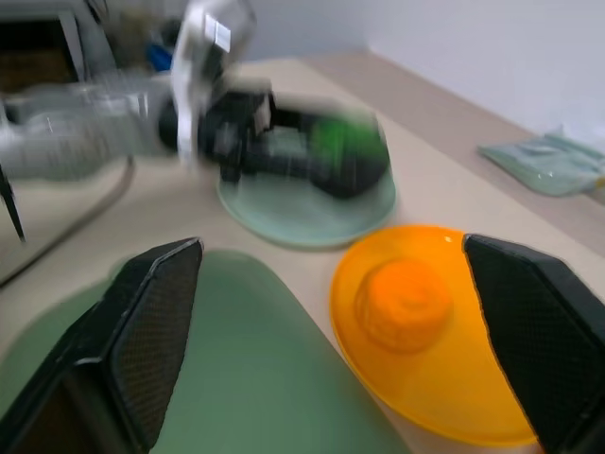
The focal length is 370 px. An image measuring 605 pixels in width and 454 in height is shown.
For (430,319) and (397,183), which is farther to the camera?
(397,183)

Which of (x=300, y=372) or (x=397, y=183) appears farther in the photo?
(x=397, y=183)

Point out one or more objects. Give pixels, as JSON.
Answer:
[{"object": "yellow-orange plate", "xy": [444, 377]}]

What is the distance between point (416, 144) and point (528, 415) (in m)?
0.523

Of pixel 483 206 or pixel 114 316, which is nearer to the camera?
pixel 114 316

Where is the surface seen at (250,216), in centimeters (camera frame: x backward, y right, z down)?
(-38.4, -4.9, -1.0)

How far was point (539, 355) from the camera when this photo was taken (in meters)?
0.069

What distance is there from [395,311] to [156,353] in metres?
0.216

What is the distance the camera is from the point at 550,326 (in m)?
0.066

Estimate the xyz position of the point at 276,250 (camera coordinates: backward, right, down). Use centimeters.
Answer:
(-36.2, -2.1, 2.3)

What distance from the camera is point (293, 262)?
352 millimetres

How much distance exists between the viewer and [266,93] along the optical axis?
0.923 ft

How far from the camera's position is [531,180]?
1.601 feet

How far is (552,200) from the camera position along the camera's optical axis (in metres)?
0.466

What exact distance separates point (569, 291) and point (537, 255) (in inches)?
0.45

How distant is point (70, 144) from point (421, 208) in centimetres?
35.1

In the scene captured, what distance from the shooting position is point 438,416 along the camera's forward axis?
0.807 feet

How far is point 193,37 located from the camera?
217mm
